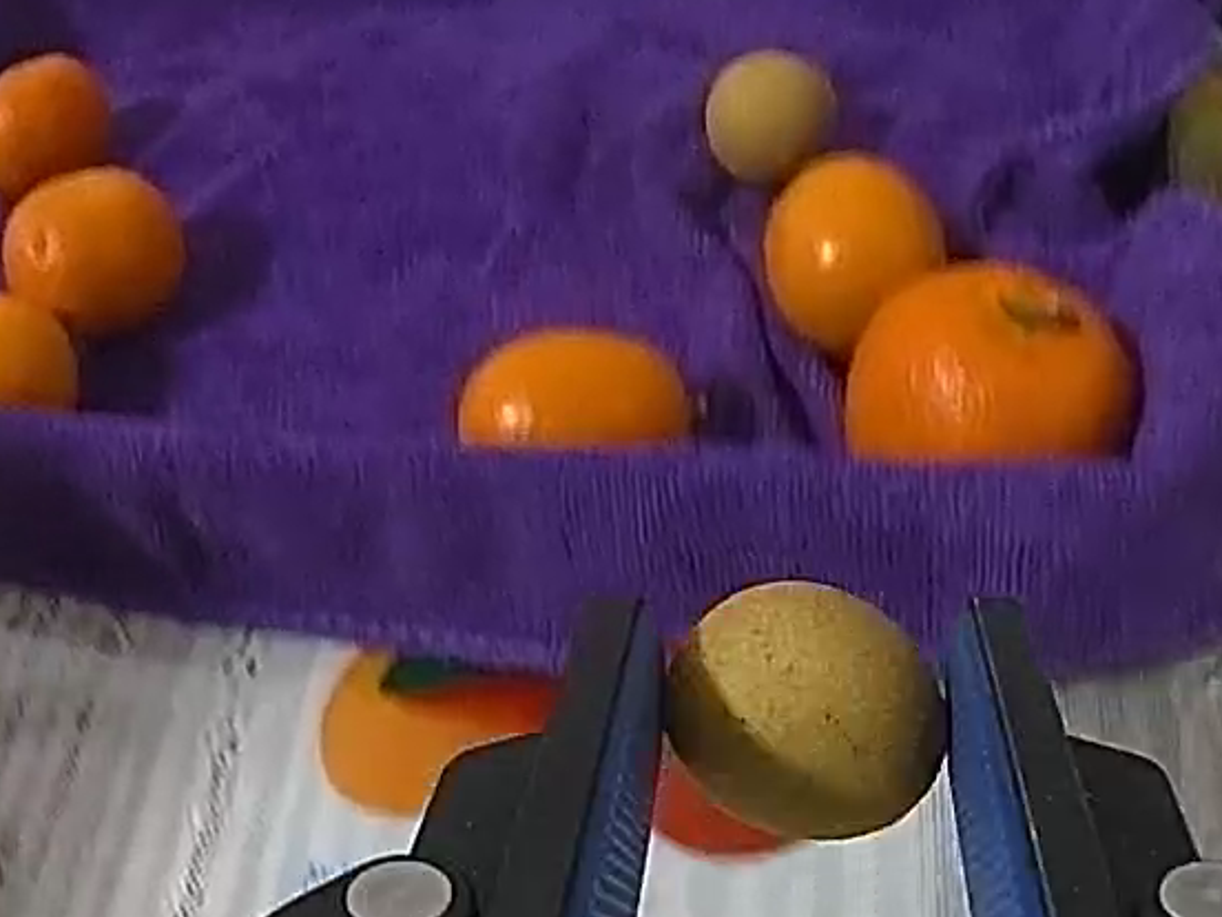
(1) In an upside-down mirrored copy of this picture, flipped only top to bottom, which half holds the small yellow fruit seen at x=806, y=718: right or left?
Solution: Right.
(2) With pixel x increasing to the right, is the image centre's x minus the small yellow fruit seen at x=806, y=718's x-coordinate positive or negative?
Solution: Negative.
